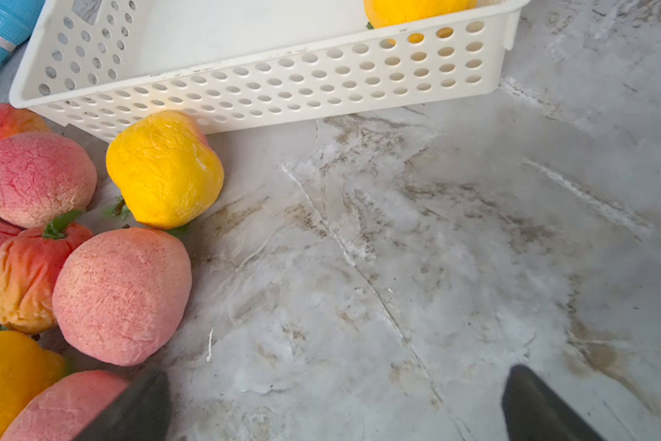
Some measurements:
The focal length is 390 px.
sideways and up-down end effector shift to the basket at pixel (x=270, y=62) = Left 3.8 cm; up 4.1 cm.
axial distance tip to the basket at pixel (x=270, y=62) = 14.8 cm.
